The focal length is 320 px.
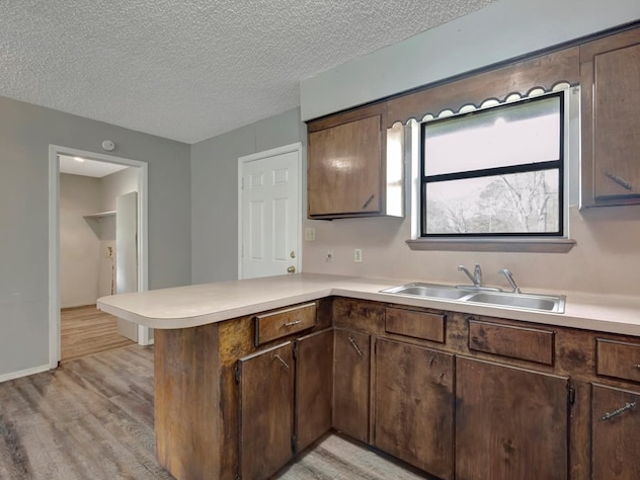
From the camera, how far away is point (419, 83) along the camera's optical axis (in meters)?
1.99

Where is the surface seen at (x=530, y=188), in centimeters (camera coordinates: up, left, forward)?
(31, -128, 197)

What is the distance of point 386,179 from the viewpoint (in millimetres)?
2155

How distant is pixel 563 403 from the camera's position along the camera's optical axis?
4.25ft

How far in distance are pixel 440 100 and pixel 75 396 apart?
339 centimetres

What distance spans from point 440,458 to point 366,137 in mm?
1905

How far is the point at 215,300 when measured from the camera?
5.08 ft

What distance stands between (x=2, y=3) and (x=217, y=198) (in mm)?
2325

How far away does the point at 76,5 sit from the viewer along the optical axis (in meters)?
1.71

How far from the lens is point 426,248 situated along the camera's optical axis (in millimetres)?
2243

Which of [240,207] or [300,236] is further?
[240,207]

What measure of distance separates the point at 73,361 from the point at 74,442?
1634 millimetres

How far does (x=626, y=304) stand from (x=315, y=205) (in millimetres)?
1852

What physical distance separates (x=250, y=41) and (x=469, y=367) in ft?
7.27

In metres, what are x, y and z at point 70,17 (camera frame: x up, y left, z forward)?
(1.24, 1.39, 1.80)

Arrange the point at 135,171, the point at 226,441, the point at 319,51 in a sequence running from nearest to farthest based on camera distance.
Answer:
the point at 226,441 → the point at 319,51 → the point at 135,171

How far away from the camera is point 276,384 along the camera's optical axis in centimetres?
162

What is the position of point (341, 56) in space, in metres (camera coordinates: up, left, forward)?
(1.25, -0.15, 2.21)

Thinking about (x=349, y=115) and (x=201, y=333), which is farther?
(x=349, y=115)

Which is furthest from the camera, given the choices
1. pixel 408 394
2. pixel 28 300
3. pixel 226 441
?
pixel 28 300

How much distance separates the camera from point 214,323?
1.37 metres

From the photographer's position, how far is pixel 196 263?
4.12m

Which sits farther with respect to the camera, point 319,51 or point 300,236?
point 300,236
